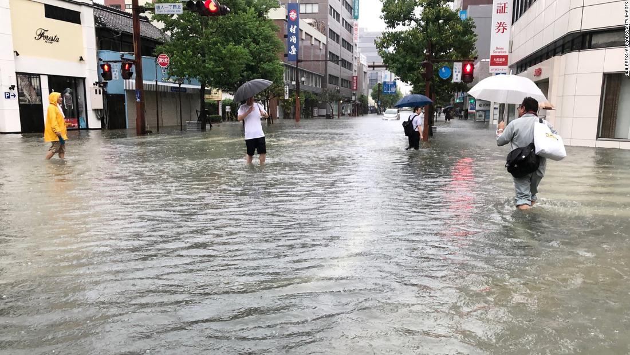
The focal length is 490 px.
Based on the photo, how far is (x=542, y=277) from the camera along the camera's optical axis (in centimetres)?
422

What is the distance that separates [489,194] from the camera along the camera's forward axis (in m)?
8.40

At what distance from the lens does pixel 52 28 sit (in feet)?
88.5

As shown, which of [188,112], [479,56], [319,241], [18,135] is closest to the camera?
[319,241]

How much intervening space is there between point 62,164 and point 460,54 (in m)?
22.8

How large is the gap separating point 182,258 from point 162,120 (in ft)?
111

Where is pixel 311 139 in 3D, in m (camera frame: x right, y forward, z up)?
(-0.15, 22.67, 1.75)

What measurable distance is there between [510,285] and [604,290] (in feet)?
2.39

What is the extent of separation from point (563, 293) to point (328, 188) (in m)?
5.37

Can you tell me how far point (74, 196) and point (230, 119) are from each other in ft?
145

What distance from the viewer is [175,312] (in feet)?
11.5

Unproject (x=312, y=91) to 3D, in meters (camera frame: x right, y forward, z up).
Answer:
(-0.32, 77.19, 13.52)

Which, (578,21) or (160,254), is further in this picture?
(578,21)

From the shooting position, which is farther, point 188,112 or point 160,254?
point 188,112

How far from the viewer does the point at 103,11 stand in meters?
33.4

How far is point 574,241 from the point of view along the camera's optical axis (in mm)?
5418

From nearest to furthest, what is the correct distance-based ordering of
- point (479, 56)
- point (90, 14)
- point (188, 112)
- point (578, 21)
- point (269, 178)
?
point (269, 178)
point (578, 21)
point (90, 14)
point (188, 112)
point (479, 56)

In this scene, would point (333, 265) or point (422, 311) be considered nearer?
point (422, 311)

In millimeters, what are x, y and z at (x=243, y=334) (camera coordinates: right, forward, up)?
(-469, 3199, -1020)

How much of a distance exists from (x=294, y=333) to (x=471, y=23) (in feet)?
94.6

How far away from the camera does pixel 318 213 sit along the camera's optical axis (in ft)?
22.3

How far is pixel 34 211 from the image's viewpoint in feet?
22.3

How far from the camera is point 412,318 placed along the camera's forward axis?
3432 millimetres
